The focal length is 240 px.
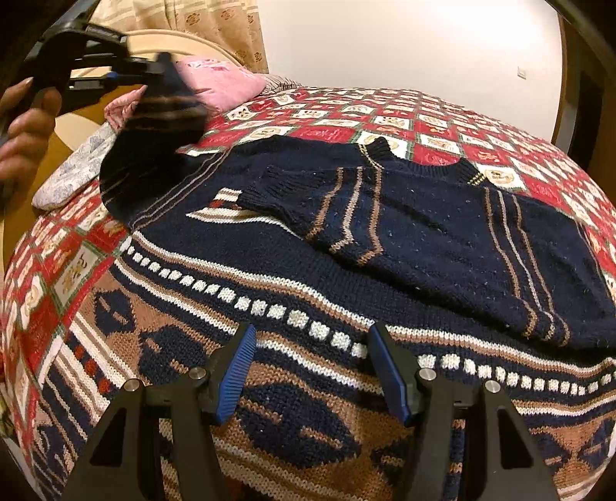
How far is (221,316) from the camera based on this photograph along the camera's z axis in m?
0.123

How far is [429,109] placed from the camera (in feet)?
1.861

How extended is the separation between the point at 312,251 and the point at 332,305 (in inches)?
1.62

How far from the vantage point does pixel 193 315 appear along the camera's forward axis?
12.4cm

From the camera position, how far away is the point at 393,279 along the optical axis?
135 mm

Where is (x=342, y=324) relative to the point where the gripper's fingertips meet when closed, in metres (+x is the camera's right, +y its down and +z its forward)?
(0.016, -0.006, -0.010)

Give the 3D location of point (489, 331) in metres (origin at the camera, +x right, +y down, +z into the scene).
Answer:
(0.106, 0.039, 0.107)

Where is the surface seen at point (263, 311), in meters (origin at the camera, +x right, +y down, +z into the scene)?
(-0.025, 0.025, 0.123)

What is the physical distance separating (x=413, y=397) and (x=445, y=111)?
0.899m

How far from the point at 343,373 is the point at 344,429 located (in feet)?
0.091

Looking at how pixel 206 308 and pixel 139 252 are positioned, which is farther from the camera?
pixel 139 252

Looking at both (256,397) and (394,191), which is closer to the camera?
(256,397)

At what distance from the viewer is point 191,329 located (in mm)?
117

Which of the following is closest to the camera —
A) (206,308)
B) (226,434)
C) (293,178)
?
(226,434)

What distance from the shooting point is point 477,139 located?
369 mm

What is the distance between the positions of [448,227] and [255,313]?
0.155 metres

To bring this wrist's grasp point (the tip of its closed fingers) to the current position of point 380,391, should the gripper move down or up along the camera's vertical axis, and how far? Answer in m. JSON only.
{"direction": "down", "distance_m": 0.022}

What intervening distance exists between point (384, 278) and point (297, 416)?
0.299 ft

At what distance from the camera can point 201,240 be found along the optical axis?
168 millimetres

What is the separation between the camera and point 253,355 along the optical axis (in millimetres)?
106

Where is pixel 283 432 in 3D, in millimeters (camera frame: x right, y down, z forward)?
(-12, 72, 83)

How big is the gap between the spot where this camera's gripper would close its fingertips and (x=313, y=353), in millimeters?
21

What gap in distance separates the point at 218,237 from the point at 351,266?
10.0 centimetres

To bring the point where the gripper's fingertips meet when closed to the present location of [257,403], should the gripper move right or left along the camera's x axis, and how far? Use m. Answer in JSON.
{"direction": "left", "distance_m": 0.025}

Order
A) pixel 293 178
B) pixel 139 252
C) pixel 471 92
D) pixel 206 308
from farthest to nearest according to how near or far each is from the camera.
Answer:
1. pixel 471 92
2. pixel 293 178
3. pixel 139 252
4. pixel 206 308

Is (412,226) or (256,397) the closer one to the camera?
(256,397)

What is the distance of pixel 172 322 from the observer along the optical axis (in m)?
0.120
